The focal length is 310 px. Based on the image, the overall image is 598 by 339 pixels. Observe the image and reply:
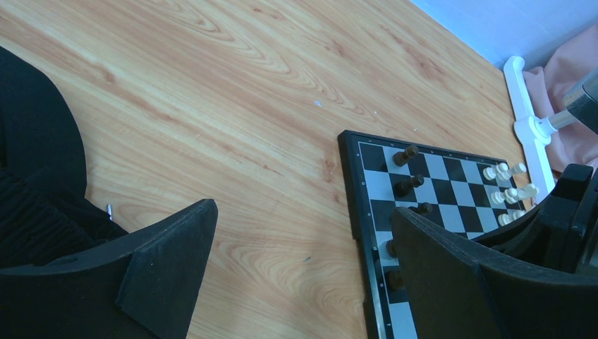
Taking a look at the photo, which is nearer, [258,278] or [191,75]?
[258,278]

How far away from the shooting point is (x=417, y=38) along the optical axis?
0.50m

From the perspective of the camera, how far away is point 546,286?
53mm

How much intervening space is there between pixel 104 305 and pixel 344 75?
36.1cm

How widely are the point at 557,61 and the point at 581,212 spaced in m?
0.57

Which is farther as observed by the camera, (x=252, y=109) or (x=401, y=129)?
(x=401, y=129)

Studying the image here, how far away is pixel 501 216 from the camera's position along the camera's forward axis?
37.2 centimetres

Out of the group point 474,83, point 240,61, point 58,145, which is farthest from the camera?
point 474,83

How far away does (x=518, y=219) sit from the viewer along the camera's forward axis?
190mm

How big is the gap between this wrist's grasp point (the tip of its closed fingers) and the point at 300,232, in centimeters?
12.4

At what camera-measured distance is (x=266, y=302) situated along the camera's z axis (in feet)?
0.76

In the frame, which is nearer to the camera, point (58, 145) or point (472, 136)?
point (58, 145)

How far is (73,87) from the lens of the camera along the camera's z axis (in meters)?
0.23

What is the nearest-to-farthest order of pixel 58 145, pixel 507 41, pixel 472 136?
pixel 58 145
pixel 472 136
pixel 507 41

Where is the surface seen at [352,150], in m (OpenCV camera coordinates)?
(0.049, -0.023, 0.313)

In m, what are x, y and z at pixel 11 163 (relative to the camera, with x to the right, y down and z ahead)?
(-0.156, -0.005, 0.161)

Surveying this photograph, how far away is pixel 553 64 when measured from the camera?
1.793 ft

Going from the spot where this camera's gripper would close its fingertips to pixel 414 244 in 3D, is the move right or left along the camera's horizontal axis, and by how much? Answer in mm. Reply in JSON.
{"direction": "right", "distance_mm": 43}

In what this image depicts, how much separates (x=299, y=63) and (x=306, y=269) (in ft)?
0.75

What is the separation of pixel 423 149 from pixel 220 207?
248mm

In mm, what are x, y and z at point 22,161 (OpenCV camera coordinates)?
(-154, -6, 165)

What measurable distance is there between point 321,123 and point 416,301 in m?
0.24

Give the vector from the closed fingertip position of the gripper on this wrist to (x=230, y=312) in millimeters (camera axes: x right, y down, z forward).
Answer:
(-52, 82, 69)

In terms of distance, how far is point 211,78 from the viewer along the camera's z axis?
0.955ft

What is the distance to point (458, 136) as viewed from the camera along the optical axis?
0.44 m

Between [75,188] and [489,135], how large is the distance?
1.745 feet

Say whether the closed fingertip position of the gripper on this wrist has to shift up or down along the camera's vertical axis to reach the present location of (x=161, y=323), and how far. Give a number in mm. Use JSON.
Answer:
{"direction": "down", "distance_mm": 29}
